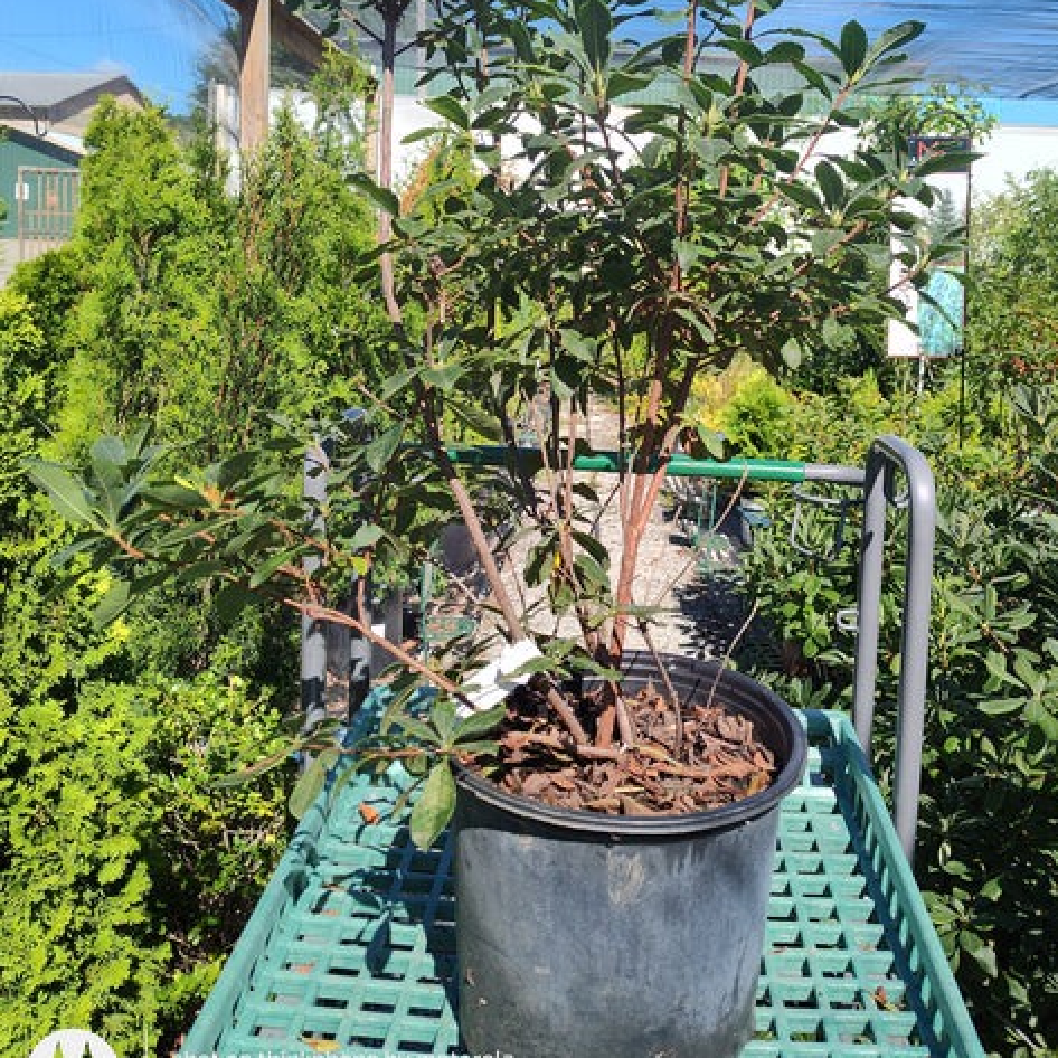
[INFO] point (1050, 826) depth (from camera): 177 cm
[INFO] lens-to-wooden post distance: 488 cm
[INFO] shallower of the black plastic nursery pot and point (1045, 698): the black plastic nursery pot
